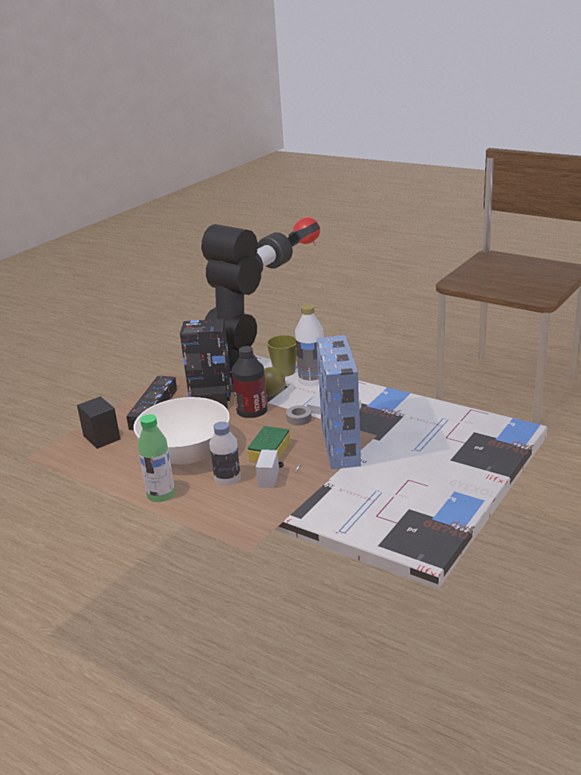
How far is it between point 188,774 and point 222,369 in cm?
89.3

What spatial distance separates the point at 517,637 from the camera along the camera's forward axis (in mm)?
2171

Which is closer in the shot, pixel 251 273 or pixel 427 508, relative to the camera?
pixel 427 508

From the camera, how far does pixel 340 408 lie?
1.61 meters

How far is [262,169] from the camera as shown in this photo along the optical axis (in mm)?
6413

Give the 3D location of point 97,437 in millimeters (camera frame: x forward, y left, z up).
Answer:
(1788, 403, -105)

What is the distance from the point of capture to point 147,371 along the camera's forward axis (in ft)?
11.86

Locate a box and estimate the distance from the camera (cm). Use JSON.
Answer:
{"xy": [339, 401], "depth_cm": 160.3}

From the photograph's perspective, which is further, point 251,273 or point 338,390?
point 251,273

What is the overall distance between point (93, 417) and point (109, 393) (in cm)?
173.3

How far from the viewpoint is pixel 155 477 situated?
1590 millimetres

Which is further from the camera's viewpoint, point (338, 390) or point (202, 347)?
point (202, 347)

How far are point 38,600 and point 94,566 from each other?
0.19 meters

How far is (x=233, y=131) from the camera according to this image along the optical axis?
641.8 centimetres

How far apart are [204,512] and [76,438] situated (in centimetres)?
41.7

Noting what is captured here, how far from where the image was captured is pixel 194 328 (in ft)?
6.15

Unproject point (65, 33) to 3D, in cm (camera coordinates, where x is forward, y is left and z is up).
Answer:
(499.8, 131.2, 206.2)

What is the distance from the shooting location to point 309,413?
72.12 inches
